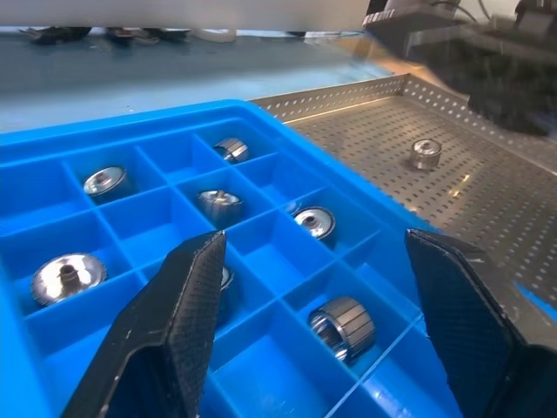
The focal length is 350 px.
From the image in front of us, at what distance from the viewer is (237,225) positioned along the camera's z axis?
22.1cm

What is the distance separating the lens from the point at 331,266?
0.214 meters

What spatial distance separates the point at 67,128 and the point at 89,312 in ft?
0.430

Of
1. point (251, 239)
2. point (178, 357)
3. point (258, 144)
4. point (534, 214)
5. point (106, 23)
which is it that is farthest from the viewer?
point (106, 23)

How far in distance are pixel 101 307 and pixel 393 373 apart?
0.166m

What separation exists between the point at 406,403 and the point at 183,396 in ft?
0.543

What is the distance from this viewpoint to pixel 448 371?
0.079 m

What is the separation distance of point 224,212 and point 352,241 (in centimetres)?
10.0

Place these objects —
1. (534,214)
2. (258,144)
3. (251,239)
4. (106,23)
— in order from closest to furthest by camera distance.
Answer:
(251,239) < (258,144) < (534,214) < (106,23)

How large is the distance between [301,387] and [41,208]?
20.2 centimetres

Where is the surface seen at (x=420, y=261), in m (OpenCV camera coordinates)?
(0.038, 0.014, 0.093)

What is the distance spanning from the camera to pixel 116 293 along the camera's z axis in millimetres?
171

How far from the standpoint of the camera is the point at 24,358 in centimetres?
11.7

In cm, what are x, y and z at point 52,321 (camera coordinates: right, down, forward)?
(-10.4, 5.1, 15.4)

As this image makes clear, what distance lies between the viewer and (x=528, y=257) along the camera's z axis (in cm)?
31.5

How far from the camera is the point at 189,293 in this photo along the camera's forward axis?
71 mm

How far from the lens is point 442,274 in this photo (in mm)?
81

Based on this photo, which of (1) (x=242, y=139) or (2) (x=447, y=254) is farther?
(1) (x=242, y=139)

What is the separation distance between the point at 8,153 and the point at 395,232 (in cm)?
25.3

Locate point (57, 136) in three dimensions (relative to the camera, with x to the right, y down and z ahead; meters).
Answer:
(-0.145, -0.049, 0.219)

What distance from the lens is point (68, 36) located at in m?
0.480

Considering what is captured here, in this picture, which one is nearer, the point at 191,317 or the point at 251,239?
the point at 191,317

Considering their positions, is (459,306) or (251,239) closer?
(459,306)
